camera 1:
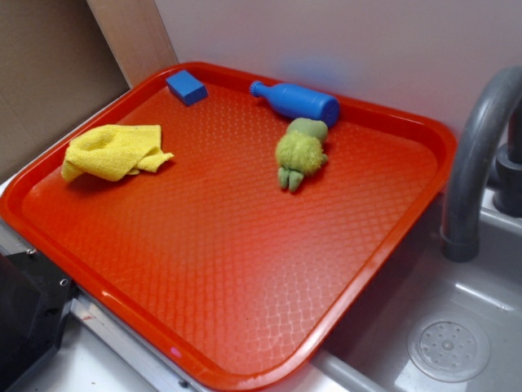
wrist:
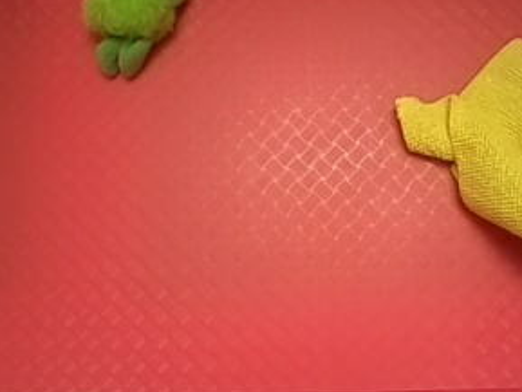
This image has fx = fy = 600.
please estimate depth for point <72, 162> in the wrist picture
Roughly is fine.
0.34m or so.

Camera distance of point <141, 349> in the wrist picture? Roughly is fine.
0.32m or so.

